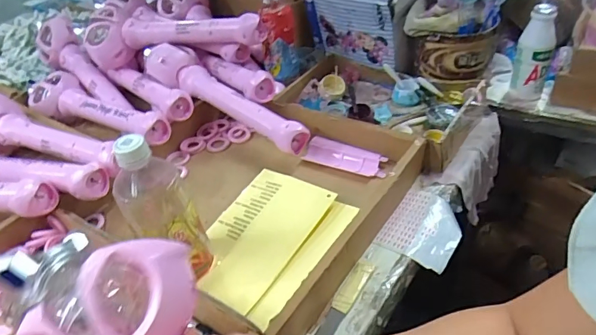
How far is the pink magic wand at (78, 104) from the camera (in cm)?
72.4
